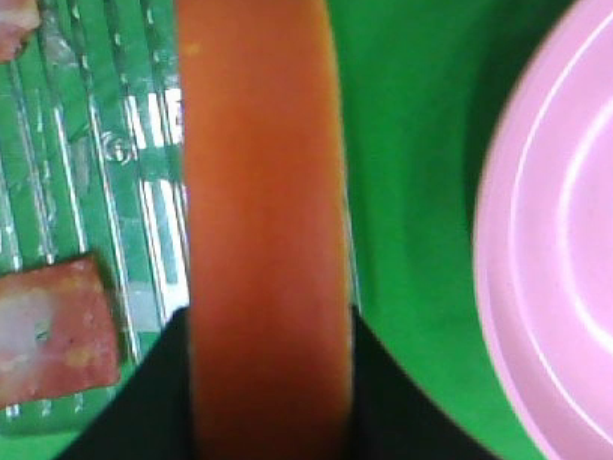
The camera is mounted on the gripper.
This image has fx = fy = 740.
By my estimate, the spot at pixel (373,9) is 219mm from the camera.
Measured in 3D, the distance from the spot at pixel (373,9) to the spot at pixel (150,18) is 67mm.
Measured in 3D, the distance from the spot at pixel (81,41) to the spot at pixel (552,63) is 135mm.
From the viewpoint of this photo, the spot at pixel (81,41) is 219mm away.
The picture puts the spot at pixel (280,250) at a depth of 77mm.
In this image, the depth of the spot at pixel (247,205) is roughly 76mm.
Of the spot at pixel (150,18) and the spot at pixel (499,424), the more distant from the viewpoint is the spot at pixel (499,424).
